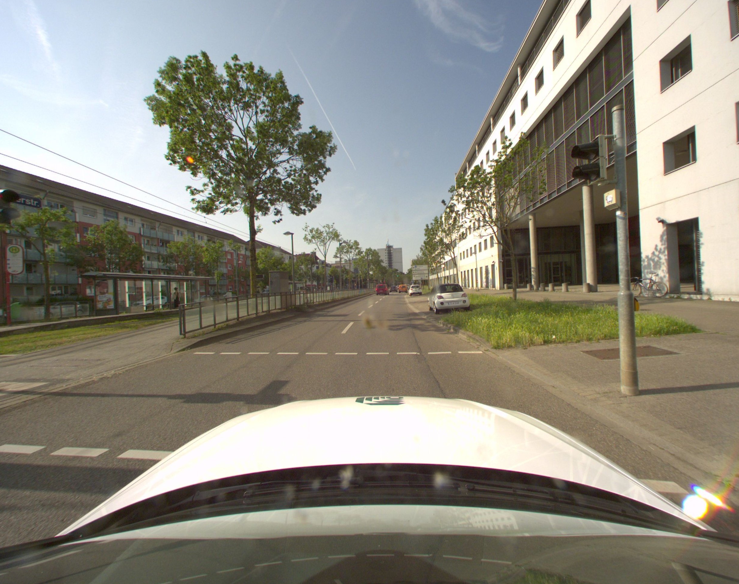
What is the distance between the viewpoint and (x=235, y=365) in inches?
237

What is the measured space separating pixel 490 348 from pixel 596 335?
87.5 inches

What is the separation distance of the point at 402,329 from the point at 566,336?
4.80 m

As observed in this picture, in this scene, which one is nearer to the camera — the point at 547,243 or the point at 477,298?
the point at 477,298

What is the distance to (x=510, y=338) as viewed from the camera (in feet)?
21.6

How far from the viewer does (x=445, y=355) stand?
638 centimetres

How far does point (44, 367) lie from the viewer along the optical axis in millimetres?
6418

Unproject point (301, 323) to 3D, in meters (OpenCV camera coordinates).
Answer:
(-2.92, 1.33, 12.83)

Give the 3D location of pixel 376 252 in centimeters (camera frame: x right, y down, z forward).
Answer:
(170, -843, 6338)

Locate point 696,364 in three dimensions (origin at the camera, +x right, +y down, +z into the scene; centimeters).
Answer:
(498, 109, 436)

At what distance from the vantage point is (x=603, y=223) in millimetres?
33087

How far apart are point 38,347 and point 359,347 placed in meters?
9.32

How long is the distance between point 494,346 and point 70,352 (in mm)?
10680

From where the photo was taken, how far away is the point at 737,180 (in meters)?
9.50

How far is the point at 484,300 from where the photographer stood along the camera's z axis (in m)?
16.7

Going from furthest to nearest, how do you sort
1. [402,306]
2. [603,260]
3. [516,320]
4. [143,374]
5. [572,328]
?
[603,260] → [402,306] → [516,320] → [572,328] → [143,374]

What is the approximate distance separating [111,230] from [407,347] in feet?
116

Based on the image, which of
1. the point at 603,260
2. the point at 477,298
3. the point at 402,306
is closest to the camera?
the point at 477,298

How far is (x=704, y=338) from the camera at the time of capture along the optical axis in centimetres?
555

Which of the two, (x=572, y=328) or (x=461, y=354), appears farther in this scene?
(x=572, y=328)

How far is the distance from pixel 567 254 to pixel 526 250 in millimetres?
5611

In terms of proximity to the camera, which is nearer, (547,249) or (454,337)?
(454,337)

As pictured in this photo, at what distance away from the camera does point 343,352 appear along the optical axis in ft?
22.6
